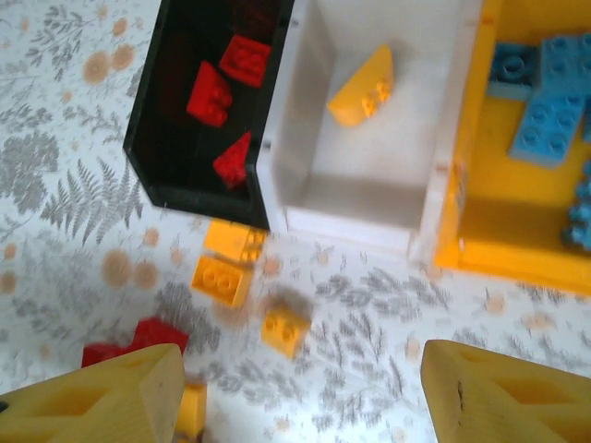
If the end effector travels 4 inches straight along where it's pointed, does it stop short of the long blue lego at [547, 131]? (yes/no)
yes

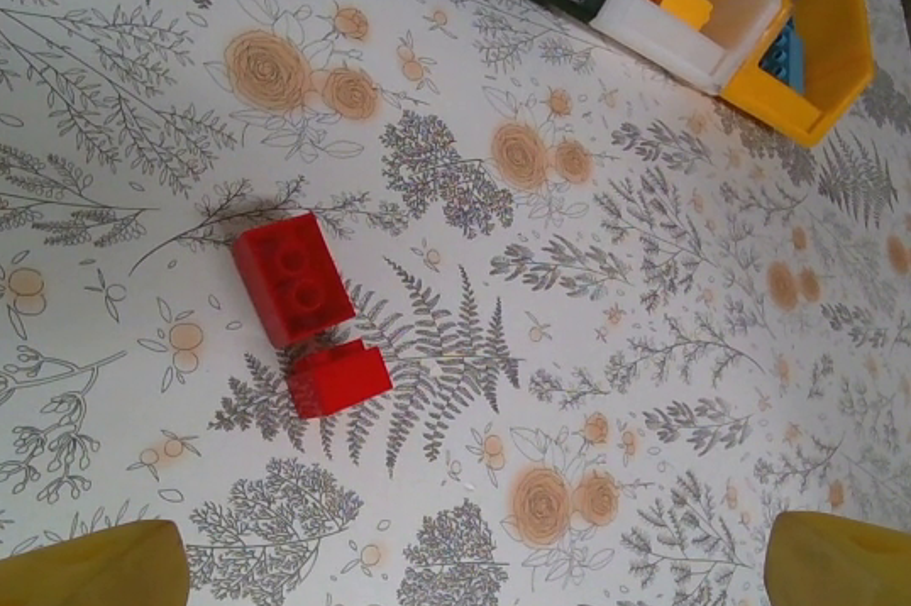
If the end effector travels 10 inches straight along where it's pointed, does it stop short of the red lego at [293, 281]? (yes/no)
no

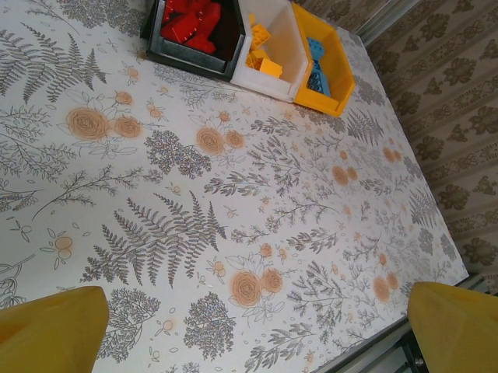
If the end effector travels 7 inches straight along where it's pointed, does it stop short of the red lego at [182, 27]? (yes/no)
yes

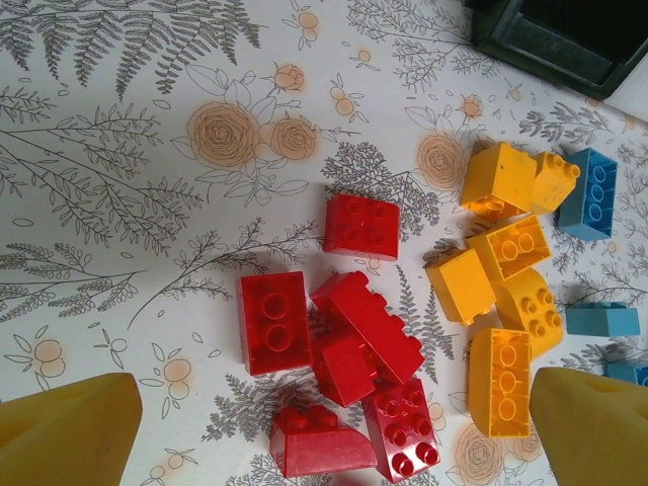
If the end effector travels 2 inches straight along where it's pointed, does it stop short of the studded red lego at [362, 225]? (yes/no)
yes

